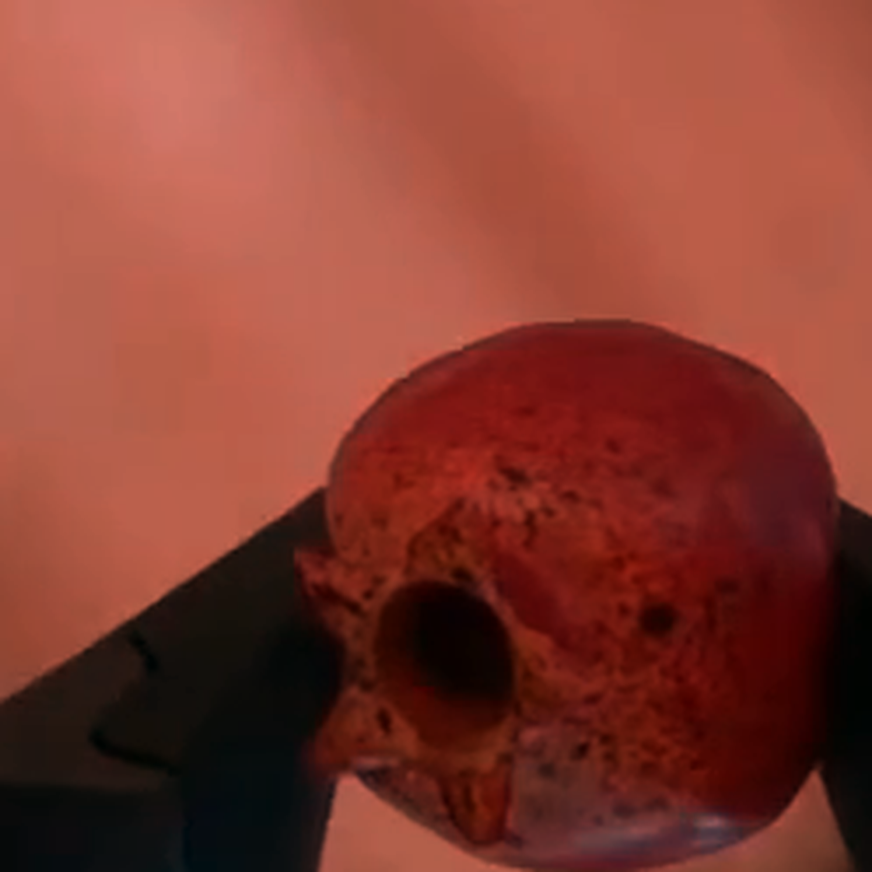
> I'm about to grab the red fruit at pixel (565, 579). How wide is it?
3.9 centimeters
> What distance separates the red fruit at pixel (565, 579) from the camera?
7.8 centimeters
